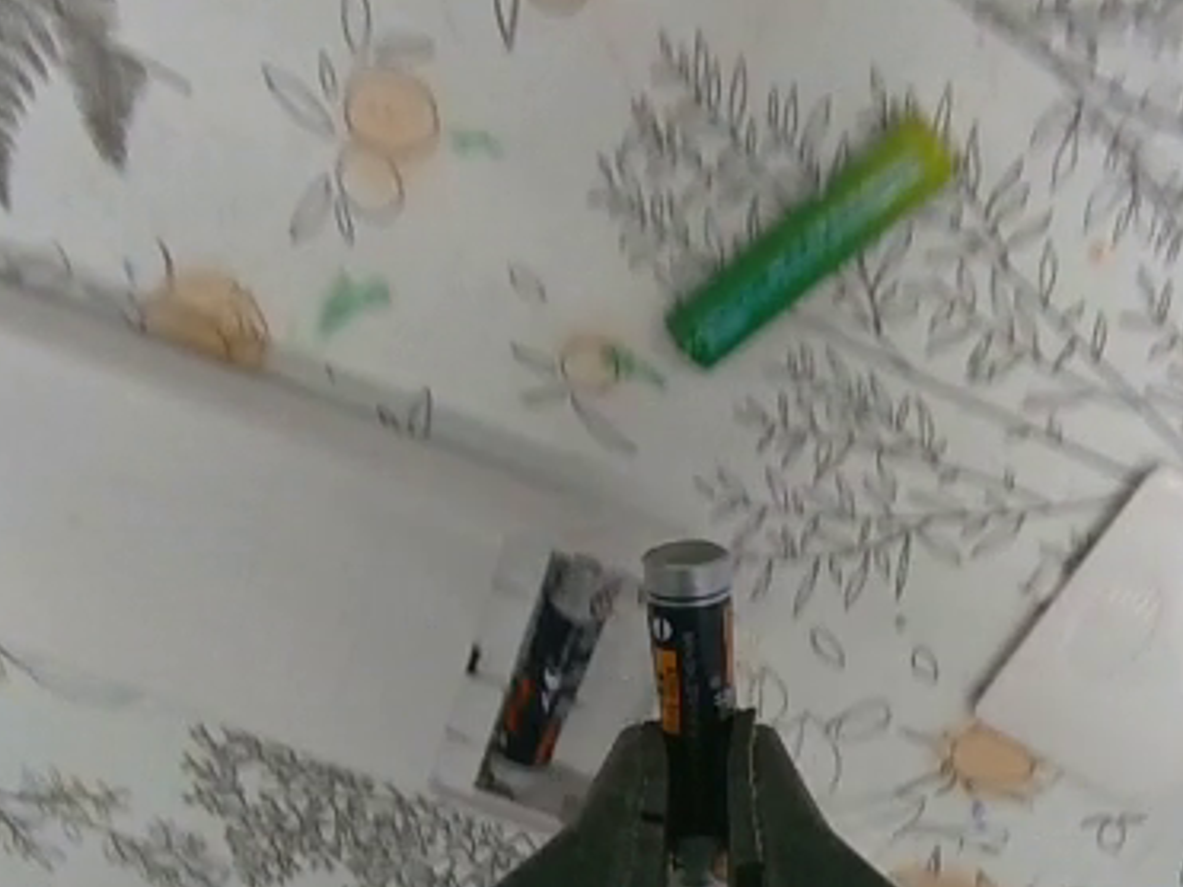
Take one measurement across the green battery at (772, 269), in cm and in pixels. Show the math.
True span ≈ 4.2 cm
Edges: (678, 344), (941, 137)
Apparent span = sqrt((941 - 678)^2 + (344 - 137)^2) = 335 px
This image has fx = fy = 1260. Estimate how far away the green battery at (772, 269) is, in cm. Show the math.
Depth = focal length * true span / apparent span = 1260 * 4.2 / 335 = 15.8 cm
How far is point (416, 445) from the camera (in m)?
0.185
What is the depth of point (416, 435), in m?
0.187
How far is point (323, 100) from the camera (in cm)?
16.8
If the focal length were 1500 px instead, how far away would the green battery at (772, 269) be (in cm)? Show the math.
Depth = focal length * true span / apparent span = 1500 * 4.2 / 335 = 18.8 cm
